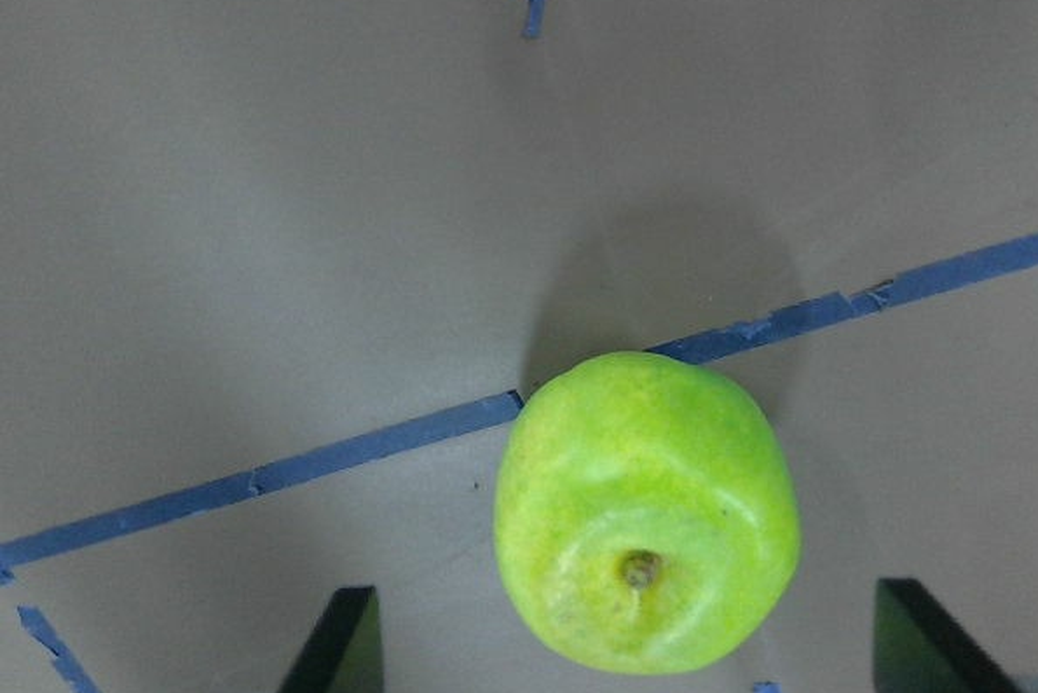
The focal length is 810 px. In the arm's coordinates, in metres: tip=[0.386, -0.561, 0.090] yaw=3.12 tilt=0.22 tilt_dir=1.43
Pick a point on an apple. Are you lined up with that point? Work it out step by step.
Apple: at (646, 517)
Going straight down, the gripper lands at: (616, 524)
Gap right in the picture ≈ 0.007 m
Gap up in the picture ≈ 0.001 m
Picture right, in the arm's axes = (cos(yaw), sin(yaw)) = (cos(3.12), sin(3.12)) = (-1.000, 0.022)
Picture up, in the arm's axes = (-sin(yaw), cos(yaw)) = (-0.022, -1.000)
Move = gap right × picture right + gap up × picture up = 0.007 × (-1.000, 0.022) + 0.001 × (-0.022, -1.000) = (-0.007, -0.001) m
Target = tip + move = (0.386, -0.561) + (-0.007, -0.001) = (0.379, -0.562) m
Distance to move = √((-0.007)² + (-0.001)²) = 0.007 m
Lined up (within 0.02 m)? 0.007 < 0.02, so yes
